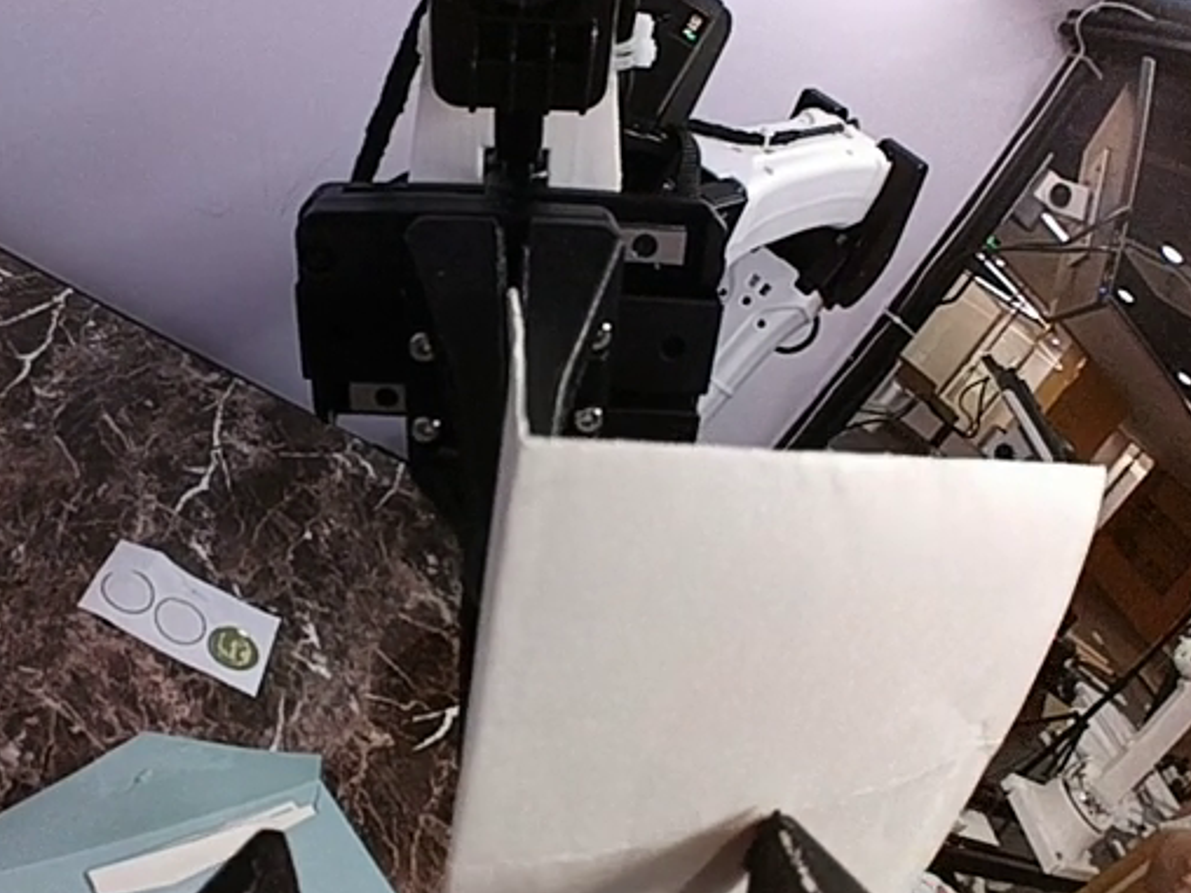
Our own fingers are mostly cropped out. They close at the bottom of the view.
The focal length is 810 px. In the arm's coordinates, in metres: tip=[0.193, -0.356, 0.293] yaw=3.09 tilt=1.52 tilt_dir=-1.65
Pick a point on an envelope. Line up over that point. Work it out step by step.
Envelope: at (732, 636)
Where the gripper would land: (526, 865)
Gap right in the image ≈ -0.002 m
Gap up in the image ≈ 0.002 m
Image right, in the arm's axes = (cos(yaw), sin(yaw)) = (cos(3.09), sin(3.09)) = (-0.999, 0.052)
Image up, in the arm's axes = (-sin(yaw), cos(yaw)) = (-0.052, -0.999)
Move = gap right * image right + gap up * image up = -0.002 * (-0.999, 0.052) + 0.002 * (-0.052, -0.999) = (0.002, -0.002) m
New position = tip + move = (0.193, -0.356) + (0.002, -0.002) = (0.195, -0.358) m
Distance to move = sqrt(0.002^2 + (-0.002)^2) = 0.003 m
Lined up before the move (within 0.02 m)? 0.003 < 0.02, so yes
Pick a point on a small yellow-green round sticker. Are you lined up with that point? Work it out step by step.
Small yellow-green round sticker: at (233, 648)
Where the gripper would land: (526, 865)
Gap right in the image ≈ -0.024 m
Gap up in the image ≈ 0.284 m
Image right, in the arm's axes = (cos(yaw), sin(yaw)) = (cos(3.09), sin(3.09)) = (-0.999, 0.052)
Image up, in the arm's axes = (-sin(yaw), cos(yaw)) = (-0.052, -0.999)
Move = gap right * image right + gap up * image up = -0.024 * (-0.999, 0.052) + 0.284 * (-0.052, -0.999) = (0.009, -0.285) m
New position = tip + move = (0.193, -0.356) + (0.009, -0.285) = (0.202, -0.641) m
Distance to move = sqrt(0.009^2 + (-0.285)^2) = 0.285 m
Lined up (within 0.02 m)? 0.285 >= 0.02, so no
